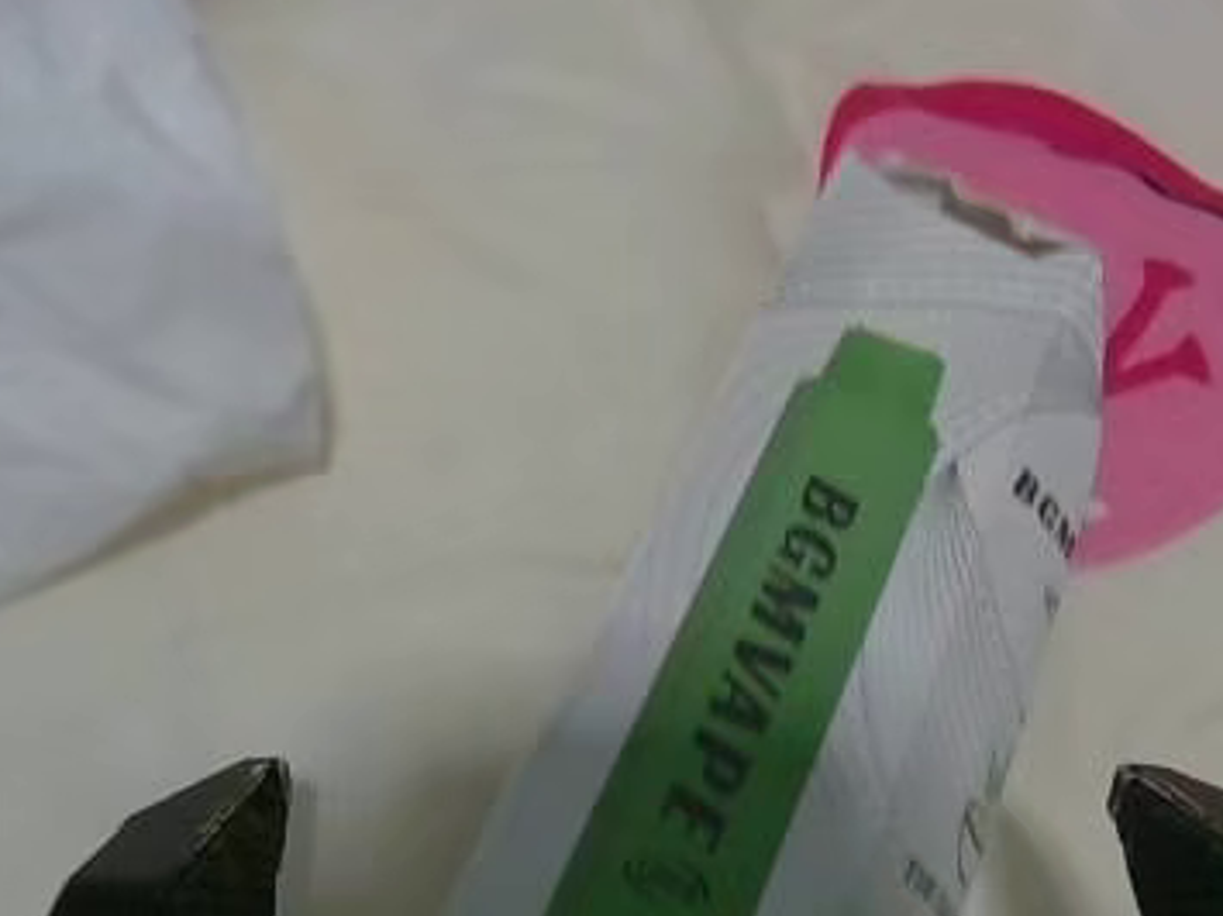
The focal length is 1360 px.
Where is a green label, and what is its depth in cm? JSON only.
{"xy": [673, 862], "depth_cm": 11.1}
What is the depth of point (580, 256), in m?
0.156
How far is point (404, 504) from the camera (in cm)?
13.9
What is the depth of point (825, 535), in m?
0.128
